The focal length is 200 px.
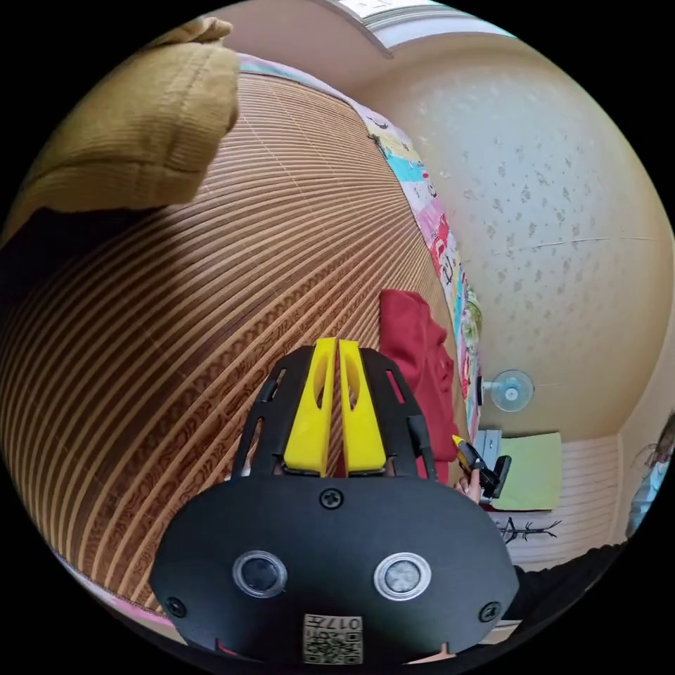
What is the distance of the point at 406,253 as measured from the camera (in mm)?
423

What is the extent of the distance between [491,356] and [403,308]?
6.128 feet

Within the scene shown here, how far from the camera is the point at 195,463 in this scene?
0.342 feet

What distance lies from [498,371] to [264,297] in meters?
2.255

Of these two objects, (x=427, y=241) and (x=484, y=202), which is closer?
(x=427, y=241)

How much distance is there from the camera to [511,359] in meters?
1.477

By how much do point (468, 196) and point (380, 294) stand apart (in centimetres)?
132.0

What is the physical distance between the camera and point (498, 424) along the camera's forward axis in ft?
6.816

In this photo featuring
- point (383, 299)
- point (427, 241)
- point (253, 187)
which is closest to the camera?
point (253, 187)

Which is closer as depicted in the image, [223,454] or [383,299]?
[223,454]

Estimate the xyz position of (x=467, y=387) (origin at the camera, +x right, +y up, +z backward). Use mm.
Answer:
(762, -261, -1031)

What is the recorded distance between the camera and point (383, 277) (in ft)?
1.070

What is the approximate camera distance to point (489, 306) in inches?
52.25

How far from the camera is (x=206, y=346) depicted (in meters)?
0.123

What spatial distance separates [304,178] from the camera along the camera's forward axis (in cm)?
20.0

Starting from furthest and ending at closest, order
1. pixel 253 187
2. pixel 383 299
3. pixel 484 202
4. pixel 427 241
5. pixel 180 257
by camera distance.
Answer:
pixel 484 202 → pixel 427 241 → pixel 383 299 → pixel 253 187 → pixel 180 257

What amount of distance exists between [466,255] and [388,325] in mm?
1372

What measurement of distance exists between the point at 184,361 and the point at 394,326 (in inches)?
10.27

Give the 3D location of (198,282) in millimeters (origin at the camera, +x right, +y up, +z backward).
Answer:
(-104, 45, -119)

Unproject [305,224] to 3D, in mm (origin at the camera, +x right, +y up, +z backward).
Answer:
(-40, 135, -201)

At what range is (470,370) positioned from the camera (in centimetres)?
112.5

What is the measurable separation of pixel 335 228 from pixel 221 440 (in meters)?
0.267
